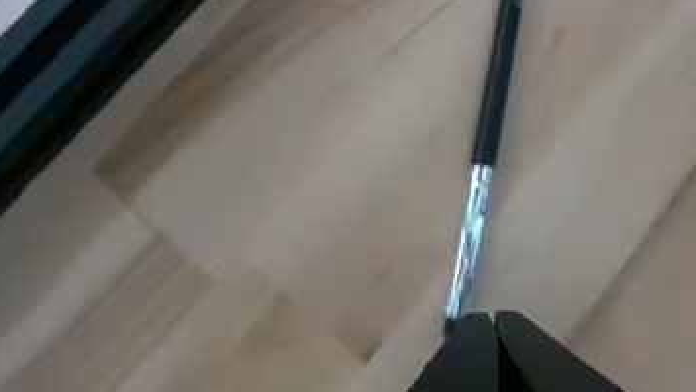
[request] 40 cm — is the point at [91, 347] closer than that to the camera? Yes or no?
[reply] yes
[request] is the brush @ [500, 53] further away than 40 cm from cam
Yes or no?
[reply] no
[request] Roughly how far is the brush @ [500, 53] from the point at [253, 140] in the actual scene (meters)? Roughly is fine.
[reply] 0.07 m
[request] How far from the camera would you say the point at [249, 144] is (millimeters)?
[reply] 175 mm
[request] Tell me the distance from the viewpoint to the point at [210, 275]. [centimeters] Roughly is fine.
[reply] 17 cm
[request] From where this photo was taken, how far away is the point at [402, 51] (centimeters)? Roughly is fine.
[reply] 18 cm
